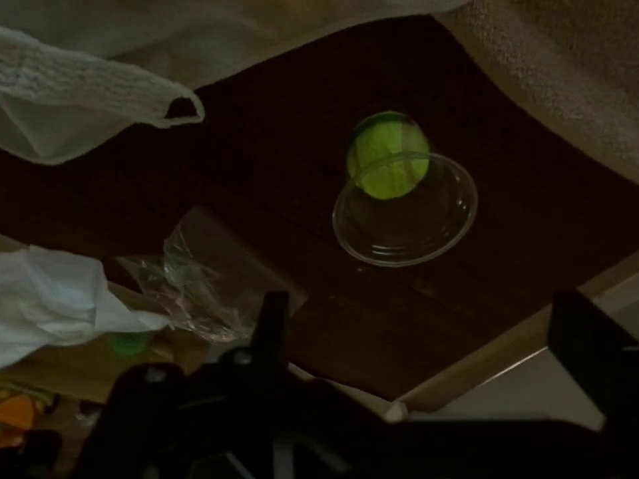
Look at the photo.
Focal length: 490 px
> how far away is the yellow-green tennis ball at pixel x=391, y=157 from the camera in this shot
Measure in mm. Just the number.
322
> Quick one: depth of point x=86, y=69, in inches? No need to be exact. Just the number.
12
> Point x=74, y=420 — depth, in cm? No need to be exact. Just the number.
62
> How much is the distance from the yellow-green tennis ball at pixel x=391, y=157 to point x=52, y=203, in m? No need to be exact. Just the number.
0.29
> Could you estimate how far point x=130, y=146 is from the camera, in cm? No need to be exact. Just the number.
39
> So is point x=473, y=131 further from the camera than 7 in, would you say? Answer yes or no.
Yes.
